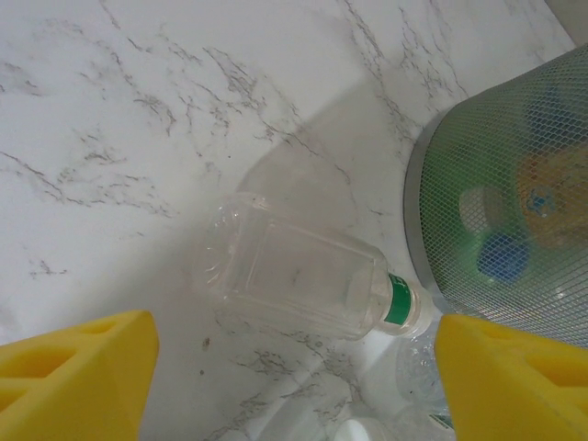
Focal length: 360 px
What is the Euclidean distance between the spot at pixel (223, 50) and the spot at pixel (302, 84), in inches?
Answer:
I'd say 2.3 inches.
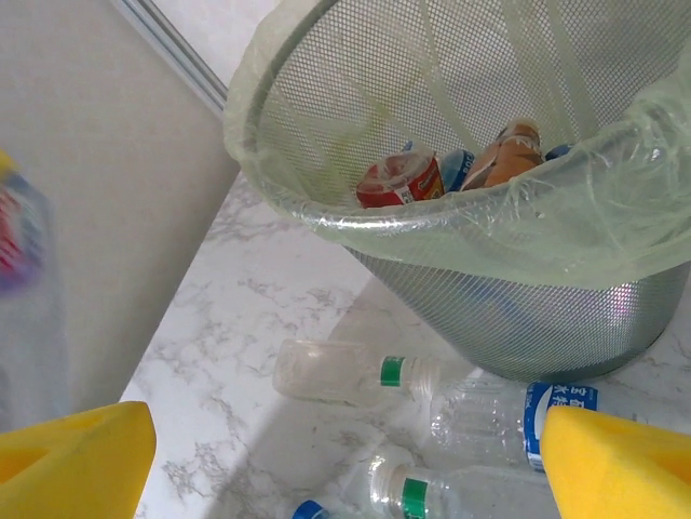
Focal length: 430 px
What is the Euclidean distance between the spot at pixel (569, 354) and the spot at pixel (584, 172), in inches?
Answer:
I'd say 8.0 inches.
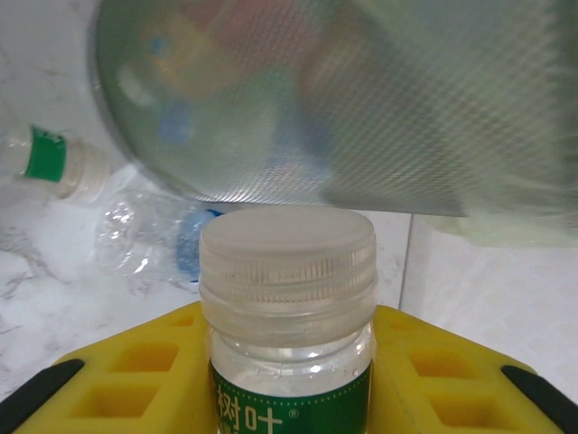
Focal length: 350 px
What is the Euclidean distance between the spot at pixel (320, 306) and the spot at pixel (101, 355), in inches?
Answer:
I'd say 1.7 inches.
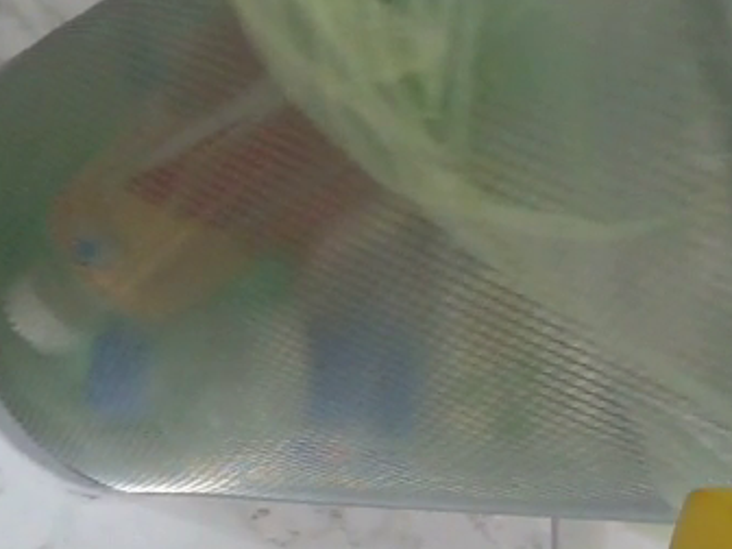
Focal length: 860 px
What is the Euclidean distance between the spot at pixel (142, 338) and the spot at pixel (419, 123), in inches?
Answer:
I'd say 4.8 inches.
